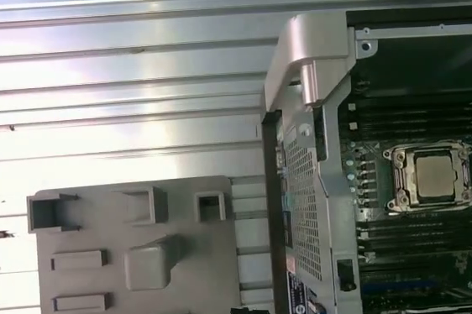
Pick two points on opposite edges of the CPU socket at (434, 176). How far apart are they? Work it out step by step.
Actual size ≈ 8.4 cm
Endpoints: (394, 180), (469, 174)
Size in the image = √((469 − 394)² + (180 − 174)²) = 75 px
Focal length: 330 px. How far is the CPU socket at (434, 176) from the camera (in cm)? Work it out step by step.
Distance from the camera = focal length × actual size / size in the image = 330 × 8.4 / 75 = 37.0 cm
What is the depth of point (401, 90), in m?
0.357
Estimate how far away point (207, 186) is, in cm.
37.0
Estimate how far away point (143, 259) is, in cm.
22.7
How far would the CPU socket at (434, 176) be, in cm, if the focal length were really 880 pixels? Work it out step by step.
Distance from the camera = focal length × actual size / size in the image = 880 × 8.4 / 75 = 98.6 cm
